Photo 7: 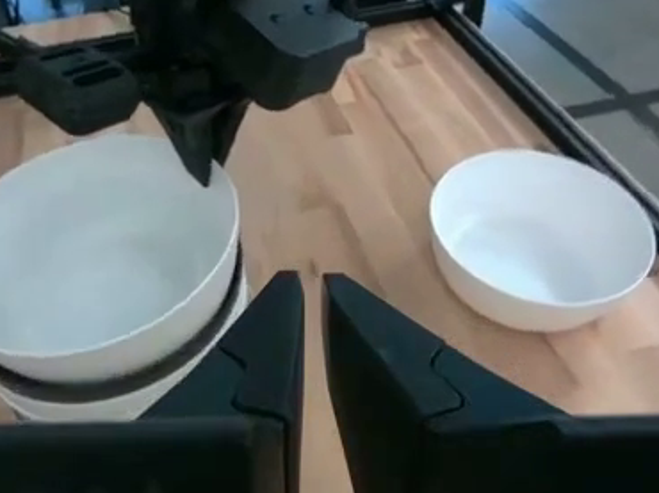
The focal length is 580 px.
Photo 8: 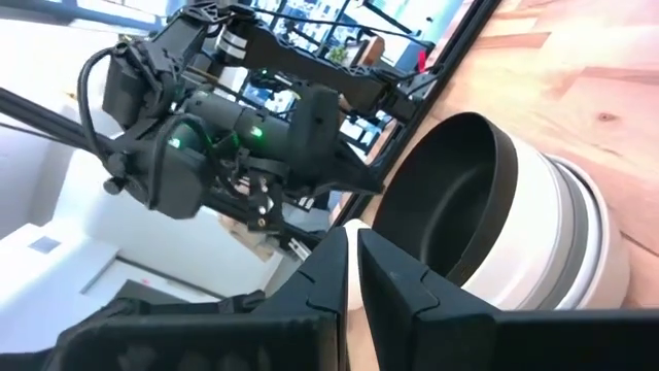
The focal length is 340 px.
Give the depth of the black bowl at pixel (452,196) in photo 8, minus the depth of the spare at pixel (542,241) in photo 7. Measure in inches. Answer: -7.5
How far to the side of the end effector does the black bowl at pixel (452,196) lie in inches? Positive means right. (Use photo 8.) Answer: 4.1
